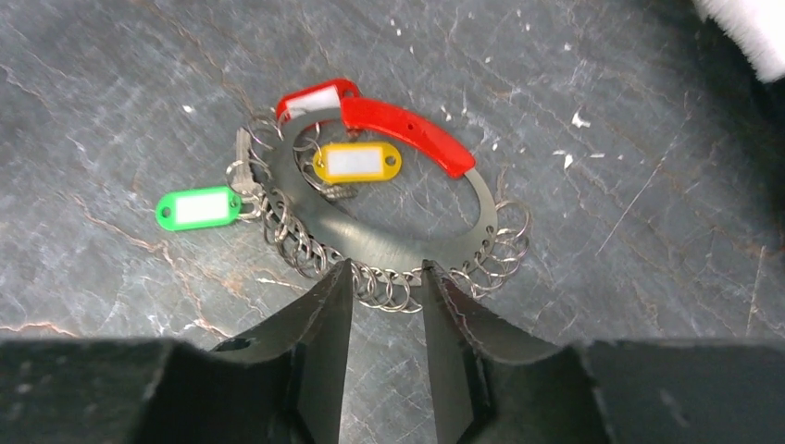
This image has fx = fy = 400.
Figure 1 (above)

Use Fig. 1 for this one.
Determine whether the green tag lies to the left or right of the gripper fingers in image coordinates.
left
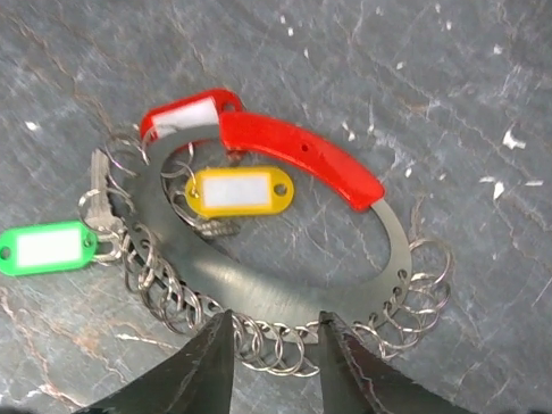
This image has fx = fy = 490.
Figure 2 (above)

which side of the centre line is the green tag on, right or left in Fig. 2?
left
